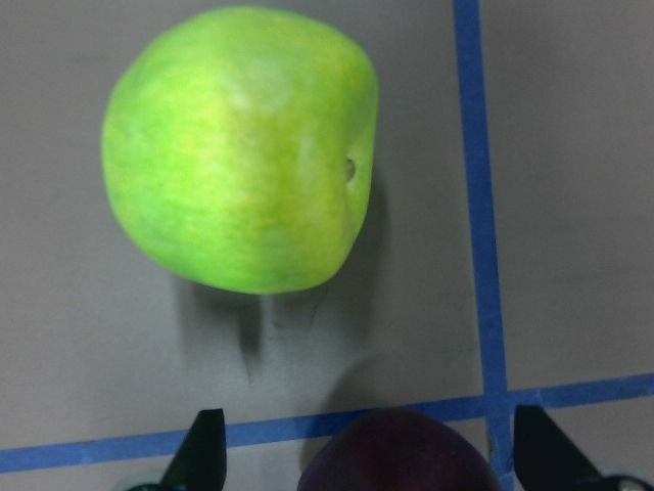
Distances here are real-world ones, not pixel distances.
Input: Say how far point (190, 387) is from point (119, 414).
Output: Roughly 3.0 cm in a straight line.
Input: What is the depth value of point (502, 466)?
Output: Depth: 19.9 cm.
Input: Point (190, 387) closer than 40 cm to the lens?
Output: yes
